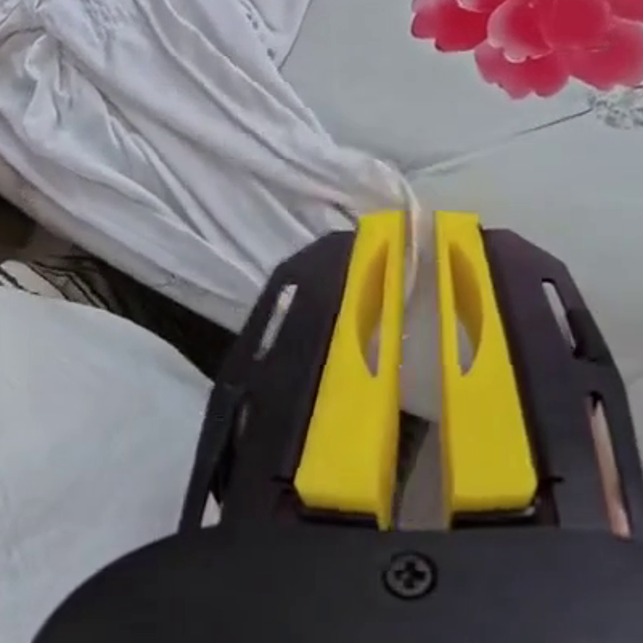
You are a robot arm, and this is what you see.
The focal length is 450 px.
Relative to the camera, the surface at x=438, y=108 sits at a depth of 0.18 m.
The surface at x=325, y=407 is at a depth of 0.08 m.
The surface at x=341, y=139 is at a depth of 0.20 m.
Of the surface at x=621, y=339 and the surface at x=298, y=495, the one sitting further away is the surface at x=621, y=339.
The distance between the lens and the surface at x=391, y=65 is 0.18 m.
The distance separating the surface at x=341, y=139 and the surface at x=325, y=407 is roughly 0.16 m.
